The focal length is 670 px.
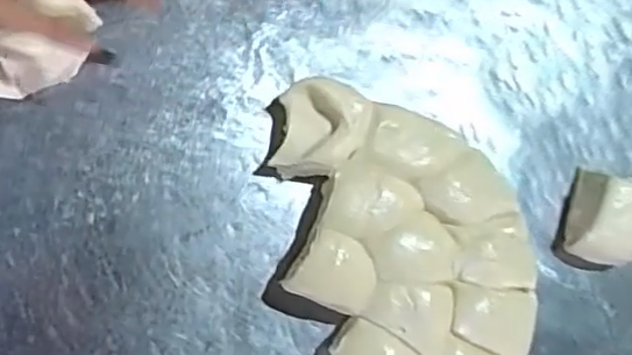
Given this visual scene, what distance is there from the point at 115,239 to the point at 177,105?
122 mm

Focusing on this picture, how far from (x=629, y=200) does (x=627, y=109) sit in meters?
0.103

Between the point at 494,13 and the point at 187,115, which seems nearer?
the point at 187,115

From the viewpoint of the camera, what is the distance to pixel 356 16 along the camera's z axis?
600mm

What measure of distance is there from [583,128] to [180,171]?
13.37 inches

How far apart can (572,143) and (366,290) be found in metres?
0.228

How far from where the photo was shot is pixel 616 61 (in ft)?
2.139

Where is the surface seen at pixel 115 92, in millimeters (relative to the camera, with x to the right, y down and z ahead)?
(-164, -70, 530)

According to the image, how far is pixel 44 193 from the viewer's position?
50.1 cm

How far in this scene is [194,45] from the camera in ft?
1.811

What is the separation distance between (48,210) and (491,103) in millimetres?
381

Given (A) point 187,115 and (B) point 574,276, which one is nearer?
(A) point 187,115

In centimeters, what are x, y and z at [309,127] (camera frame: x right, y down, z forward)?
(-0.8, -4.0, 53.7)

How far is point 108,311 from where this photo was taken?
1.638ft

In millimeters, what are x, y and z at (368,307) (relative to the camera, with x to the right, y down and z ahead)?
(33, 95, 524)

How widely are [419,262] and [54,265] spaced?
0.899 feet

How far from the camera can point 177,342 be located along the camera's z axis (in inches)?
20.08

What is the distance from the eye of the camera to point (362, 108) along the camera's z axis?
0.541m

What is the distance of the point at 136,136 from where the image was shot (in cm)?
52.8

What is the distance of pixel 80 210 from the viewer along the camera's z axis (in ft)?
1.660
